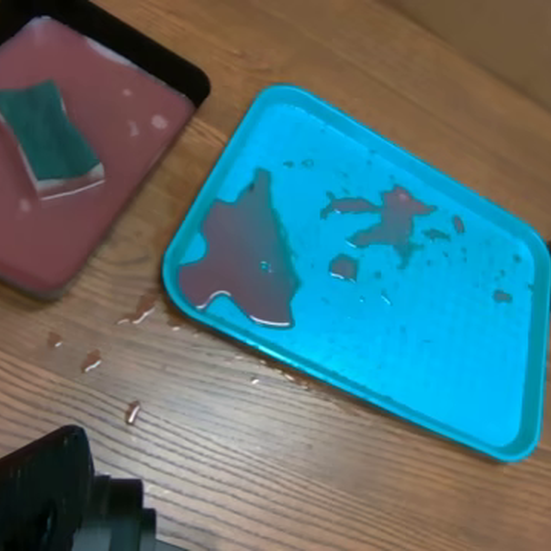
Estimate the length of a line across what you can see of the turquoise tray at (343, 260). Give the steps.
Real span: about 41.3 cm
Opposite edges: (206, 180), (543, 371)
Apparent span = sqrt((543 - 206)^2 + (371 - 180)^2) = 387 px
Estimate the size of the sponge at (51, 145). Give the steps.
Real span: about 9.3 cm
Opposite edges: (21, 88), (75, 190)
Apparent span = sqrt((75 - 21)^2 + (190 - 88)^2) = 115 px
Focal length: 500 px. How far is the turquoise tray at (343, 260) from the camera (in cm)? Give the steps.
Distance = focal length * real span / apparent span = 500 * 41.3 / 387 = 53.4 cm
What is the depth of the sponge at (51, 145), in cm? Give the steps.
Distance = focal length * real span / apparent span = 500 * 9.3 / 115 = 40.4 cm
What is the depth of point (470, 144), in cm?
67.8
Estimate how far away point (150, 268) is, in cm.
42.7
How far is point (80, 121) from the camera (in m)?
0.447
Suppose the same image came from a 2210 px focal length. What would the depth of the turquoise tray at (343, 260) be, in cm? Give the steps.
Distance = focal length * real span / apparent span = 2210 * 41.3 / 387 = 235.8 cm
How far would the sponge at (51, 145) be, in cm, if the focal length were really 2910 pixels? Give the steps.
Distance = focal length * real span / apparent span = 2910 * 9.3 / 115 = 235.3 cm
